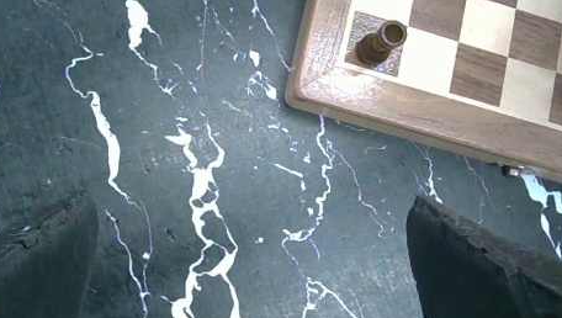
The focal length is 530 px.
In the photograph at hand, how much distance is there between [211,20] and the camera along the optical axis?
29.8 centimetres

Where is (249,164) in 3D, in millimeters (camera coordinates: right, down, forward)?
(-18, 3, 294)

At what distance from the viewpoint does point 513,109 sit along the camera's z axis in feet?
0.98

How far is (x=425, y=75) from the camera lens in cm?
29.2

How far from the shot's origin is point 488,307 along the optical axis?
0.10 metres

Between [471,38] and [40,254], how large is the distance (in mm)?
261

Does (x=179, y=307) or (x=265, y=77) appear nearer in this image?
(x=179, y=307)

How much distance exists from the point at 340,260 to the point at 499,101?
0.409 ft

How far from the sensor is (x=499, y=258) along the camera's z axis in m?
0.10

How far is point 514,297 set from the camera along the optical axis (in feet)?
0.29

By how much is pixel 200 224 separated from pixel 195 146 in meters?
0.04

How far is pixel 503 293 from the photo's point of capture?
3.68 inches

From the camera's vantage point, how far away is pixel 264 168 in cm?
29.5

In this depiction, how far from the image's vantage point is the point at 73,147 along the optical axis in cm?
27.7

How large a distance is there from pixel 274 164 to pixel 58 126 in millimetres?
117

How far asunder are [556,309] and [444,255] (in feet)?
0.15

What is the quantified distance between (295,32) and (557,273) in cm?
23.6

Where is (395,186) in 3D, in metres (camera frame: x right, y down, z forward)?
(0.065, 0.016, 0.309)

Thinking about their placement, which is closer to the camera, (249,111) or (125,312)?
(125,312)

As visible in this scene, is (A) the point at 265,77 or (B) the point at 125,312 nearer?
(B) the point at 125,312

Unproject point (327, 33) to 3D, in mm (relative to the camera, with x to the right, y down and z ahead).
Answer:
(24, -67, 284)
